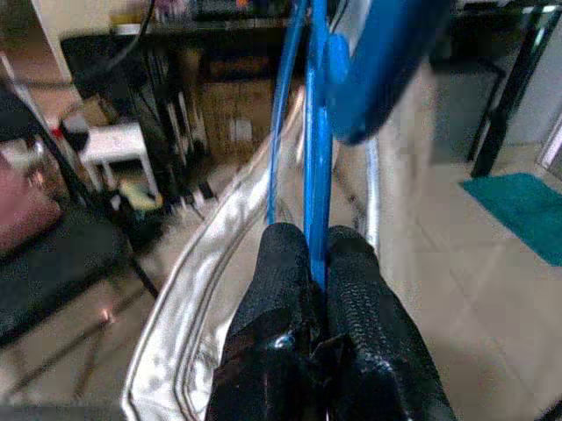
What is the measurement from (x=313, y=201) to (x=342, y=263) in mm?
21

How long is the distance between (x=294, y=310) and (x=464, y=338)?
1026mm

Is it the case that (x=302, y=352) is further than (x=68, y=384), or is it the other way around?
(x=68, y=384)

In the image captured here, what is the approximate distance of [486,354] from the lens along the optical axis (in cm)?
88.4

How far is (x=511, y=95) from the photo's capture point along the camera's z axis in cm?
123.4

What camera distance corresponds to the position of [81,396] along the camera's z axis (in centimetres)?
86.8

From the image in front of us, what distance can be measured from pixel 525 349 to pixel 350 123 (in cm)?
109.1

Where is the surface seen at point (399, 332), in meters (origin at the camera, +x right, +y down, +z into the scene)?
(0.021, 0.022, 0.062)

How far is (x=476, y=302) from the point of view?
98.6 cm

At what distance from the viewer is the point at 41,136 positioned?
87.0 cm

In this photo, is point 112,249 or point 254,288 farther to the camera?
point 112,249

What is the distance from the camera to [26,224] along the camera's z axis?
860 mm

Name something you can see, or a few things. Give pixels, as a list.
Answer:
- blue wire [315,175]

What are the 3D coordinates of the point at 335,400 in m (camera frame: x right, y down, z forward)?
(0.009, 0.033, 0.060)

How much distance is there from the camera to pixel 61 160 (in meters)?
0.925

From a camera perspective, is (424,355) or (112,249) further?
(112,249)

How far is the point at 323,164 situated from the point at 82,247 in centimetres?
90.9

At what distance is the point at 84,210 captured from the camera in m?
0.934
